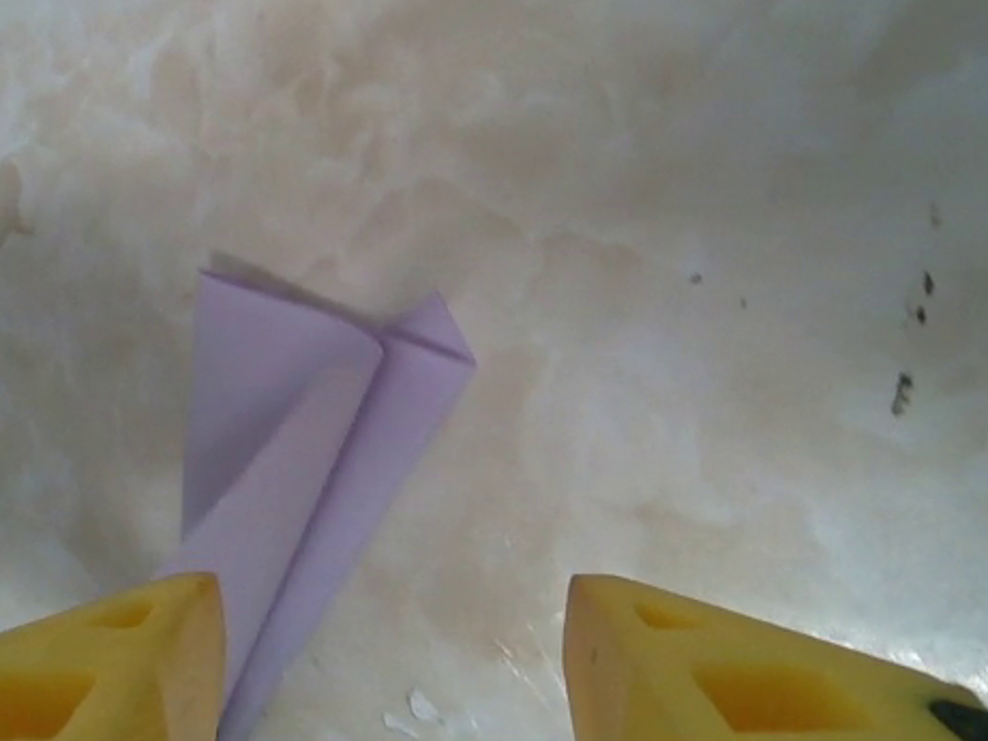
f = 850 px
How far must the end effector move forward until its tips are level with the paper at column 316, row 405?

Something like 9.6 cm.

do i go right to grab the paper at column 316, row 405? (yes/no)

No.

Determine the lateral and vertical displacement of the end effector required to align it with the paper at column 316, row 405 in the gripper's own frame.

Shift 1.7 cm to the left and 3.4 cm down.

